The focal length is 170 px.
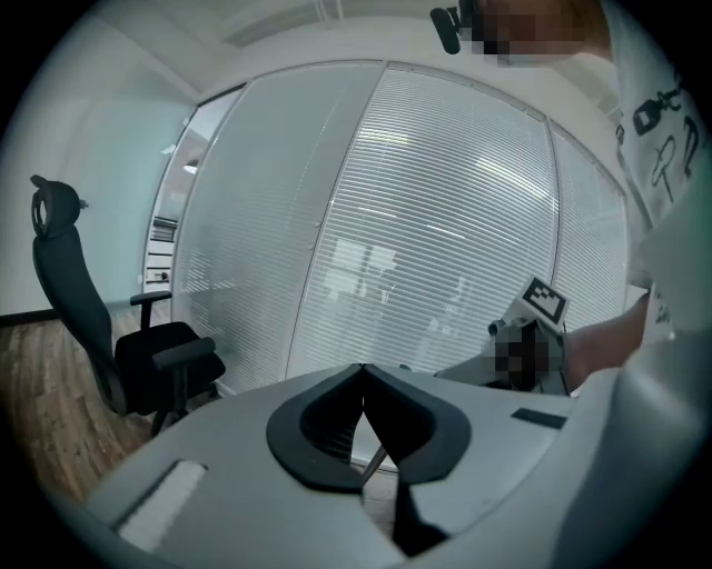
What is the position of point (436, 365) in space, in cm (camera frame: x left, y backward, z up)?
(-33.6, -63.7, -34.9)

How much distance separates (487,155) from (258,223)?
1.172 meters

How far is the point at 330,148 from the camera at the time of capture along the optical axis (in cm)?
67.5

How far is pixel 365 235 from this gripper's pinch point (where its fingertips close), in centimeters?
61.2

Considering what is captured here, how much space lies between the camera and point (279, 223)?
726 millimetres

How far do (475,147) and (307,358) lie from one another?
1.286m

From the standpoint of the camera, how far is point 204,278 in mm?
818

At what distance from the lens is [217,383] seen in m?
0.845

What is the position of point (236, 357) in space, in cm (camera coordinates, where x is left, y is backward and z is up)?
(70.7, -80.7, -43.1)

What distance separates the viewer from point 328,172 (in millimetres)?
681

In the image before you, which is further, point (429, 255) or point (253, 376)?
point (253, 376)

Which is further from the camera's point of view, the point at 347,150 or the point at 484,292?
the point at 347,150

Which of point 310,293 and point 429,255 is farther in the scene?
point 310,293

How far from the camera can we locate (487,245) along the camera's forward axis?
0.590m

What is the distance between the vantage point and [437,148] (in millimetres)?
599

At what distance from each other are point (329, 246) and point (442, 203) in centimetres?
50.3

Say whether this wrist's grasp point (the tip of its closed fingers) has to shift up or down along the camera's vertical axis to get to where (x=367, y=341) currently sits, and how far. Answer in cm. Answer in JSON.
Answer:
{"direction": "down", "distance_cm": 19.1}

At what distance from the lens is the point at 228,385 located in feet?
2.750

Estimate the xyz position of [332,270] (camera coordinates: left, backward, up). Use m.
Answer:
(0.108, -0.693, 0.054)

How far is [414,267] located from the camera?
0.642 meters

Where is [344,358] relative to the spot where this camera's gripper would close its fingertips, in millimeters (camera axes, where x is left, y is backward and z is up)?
(67, -588, -276)

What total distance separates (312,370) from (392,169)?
3.216ft

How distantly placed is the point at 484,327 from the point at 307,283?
784 mm

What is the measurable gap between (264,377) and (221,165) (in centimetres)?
133.9

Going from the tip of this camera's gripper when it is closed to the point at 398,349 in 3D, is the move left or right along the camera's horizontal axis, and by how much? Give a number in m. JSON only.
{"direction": "right", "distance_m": 0.162}
